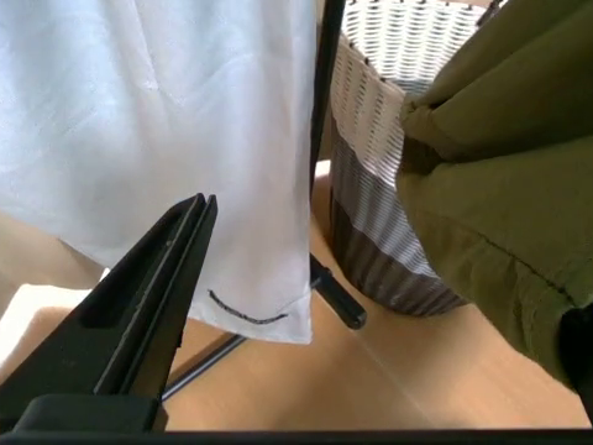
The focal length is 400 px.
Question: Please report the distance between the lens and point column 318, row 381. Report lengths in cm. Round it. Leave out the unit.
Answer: 71

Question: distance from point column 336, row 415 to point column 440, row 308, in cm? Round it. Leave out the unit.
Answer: 27

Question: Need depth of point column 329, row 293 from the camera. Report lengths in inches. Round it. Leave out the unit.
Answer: 31

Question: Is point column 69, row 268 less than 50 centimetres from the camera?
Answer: No

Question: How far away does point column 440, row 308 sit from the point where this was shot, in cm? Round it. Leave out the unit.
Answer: 75

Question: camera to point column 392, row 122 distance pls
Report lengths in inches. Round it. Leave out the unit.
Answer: 19

